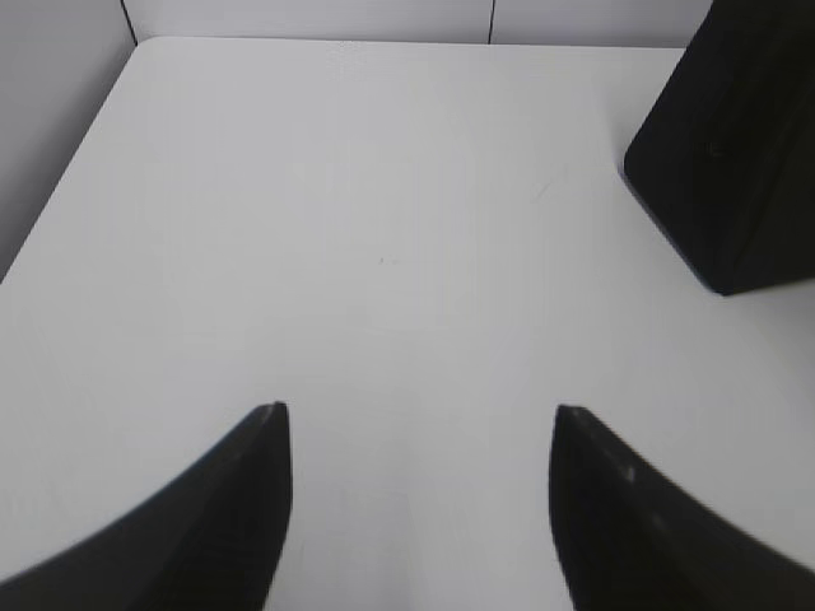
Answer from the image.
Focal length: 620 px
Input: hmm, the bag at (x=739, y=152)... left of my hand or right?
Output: Right.
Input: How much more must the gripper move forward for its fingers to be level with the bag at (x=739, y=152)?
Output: 32.6 cm.
